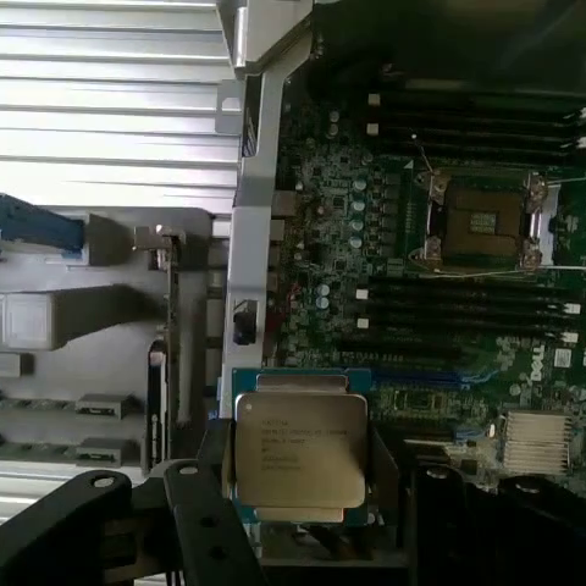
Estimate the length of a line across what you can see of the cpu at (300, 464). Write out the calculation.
Real size ≈ 4.3 cm
Edges: (300, 370), (300, 521)
Size in pixels = 521 − 370 = 151 px
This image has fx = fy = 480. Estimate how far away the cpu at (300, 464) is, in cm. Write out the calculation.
Depth = focal length × real size / size in pixels = 480 × 4.3 / 151 = 13.7 cm
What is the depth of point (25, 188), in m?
0.384
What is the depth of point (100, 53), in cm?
37.4
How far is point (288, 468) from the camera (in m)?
0.137
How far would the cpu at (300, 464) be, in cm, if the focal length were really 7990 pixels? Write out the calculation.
Depth = focal length × real size / size in pixels = 7990 × 4.3 / 151 = 227.5 cm
